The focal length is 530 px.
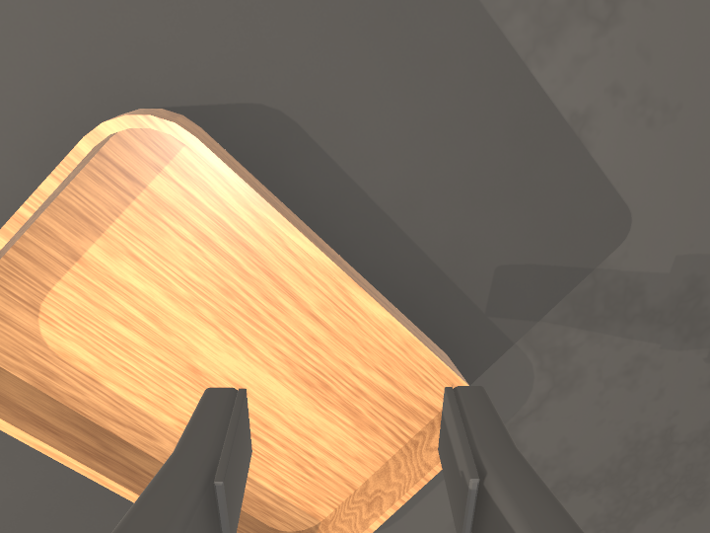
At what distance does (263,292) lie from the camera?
17.7 centimetres

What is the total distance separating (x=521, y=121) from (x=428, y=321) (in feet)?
0.252

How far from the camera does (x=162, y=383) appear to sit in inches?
7.12

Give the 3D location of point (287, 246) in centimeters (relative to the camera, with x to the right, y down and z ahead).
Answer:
(-2.2, -0.7, 17.3)

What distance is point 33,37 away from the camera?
14.2cm

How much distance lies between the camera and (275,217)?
0.488 feet

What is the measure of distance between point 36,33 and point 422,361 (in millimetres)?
158

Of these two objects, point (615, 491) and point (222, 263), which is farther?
point (615, 491)

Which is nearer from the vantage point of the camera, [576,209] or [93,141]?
[93,141]

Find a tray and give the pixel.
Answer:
(198, 313)

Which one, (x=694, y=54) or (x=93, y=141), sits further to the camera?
(x=694, y=54)

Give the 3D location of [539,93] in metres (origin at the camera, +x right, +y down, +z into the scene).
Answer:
(0.061, -0.057, 0.176)

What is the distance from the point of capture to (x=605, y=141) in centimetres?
18.8

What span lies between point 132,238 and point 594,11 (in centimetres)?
16.2

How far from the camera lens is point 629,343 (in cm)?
22.2

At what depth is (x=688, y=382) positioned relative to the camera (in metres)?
0.237

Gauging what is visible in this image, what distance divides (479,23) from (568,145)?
5.3cm

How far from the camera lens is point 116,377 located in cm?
17.7
